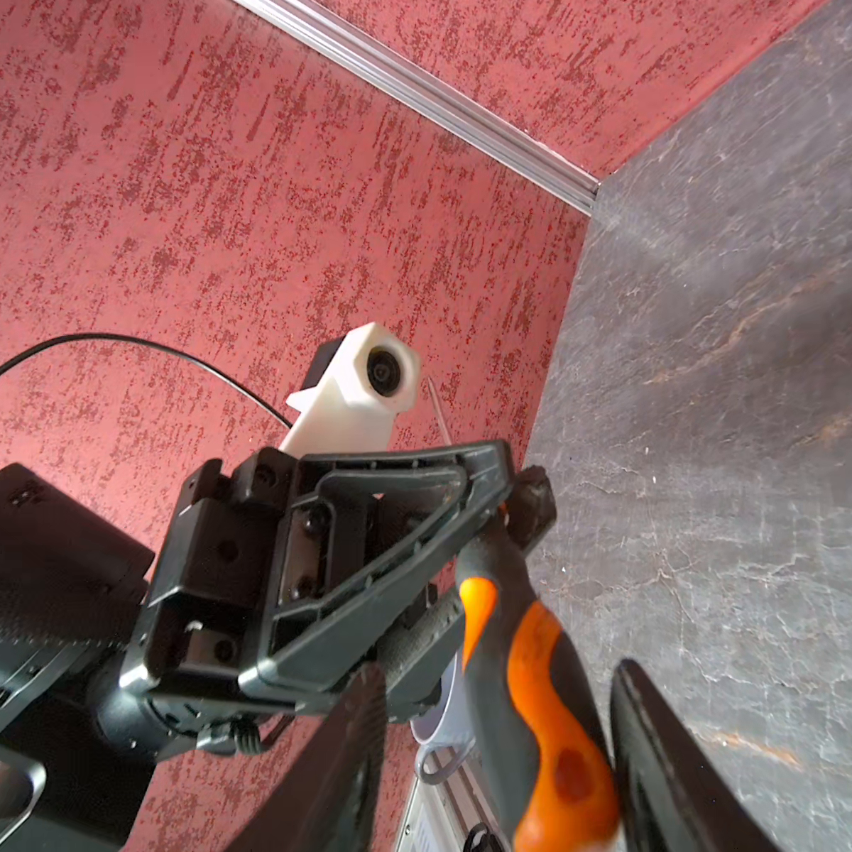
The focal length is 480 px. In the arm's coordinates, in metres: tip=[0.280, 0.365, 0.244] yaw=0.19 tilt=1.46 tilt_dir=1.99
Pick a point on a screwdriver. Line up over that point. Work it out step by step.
Screwdriver: pixel (534, 714)
Where the gripper would land: (486, 688)
Error right in the picture ≈ 0.008 m
Error up in the picture ≈ -0.007 m
Picture right, in the arm's axes = (cos(yaw), sin(yaw)) = (cos(0.19), sin(0.19)) = (0.982, 0.189)
Picture up, in the arm's axes = (-sin(yaw), cos(yaw)) = (-0.189, 0.982)
Move = error right × picture right + error up × picture up = 0.008 × (0.982, 0.189) + (-0.007) × (-0.189, 0.982) = (0.009, -0.005) m
Target = tip + move = (0.280, 0.365) + (0.009, -0.005) = (0.289, 0.360) m
Distance to move = √(0.009² + (-0.005)²) = 0.010 m
Lined up already (within 0.02 m)? 0.010 < 0.02, so yes
